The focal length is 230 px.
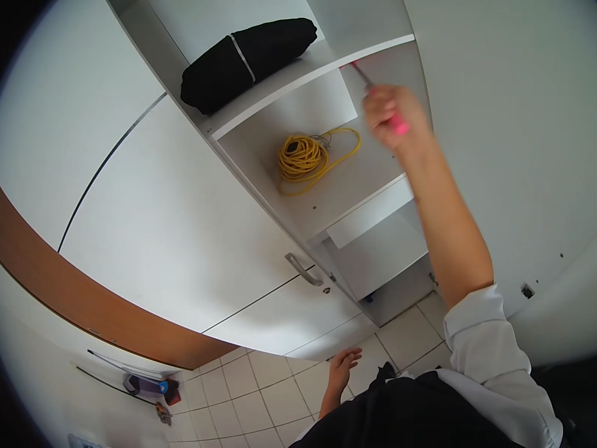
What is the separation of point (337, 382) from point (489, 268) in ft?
1.297

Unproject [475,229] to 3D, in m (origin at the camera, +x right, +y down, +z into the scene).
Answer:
(0.200, 0.006, 0.204)

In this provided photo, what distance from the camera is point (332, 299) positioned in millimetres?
680

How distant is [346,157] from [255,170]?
0.297m

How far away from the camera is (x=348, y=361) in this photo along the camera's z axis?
444mm

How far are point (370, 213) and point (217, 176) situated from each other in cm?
38.8

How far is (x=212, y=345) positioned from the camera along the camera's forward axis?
58.40 inches

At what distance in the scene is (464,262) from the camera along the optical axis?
0.202 meters

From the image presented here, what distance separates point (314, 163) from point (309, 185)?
70mm

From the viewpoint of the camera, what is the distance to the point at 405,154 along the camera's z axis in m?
0.221

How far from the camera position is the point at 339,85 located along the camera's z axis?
27.48 inches

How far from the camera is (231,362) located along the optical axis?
154.0cm

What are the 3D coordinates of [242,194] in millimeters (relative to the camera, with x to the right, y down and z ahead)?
(-87, -45, 344)

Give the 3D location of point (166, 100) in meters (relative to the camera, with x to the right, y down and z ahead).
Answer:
(-0.170, -0.151, 0.221)

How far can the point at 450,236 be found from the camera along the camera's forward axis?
0.686 feet

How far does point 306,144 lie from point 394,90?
0.446 metres

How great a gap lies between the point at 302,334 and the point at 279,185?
0.540 meters

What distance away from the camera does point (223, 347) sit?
5.041 feet
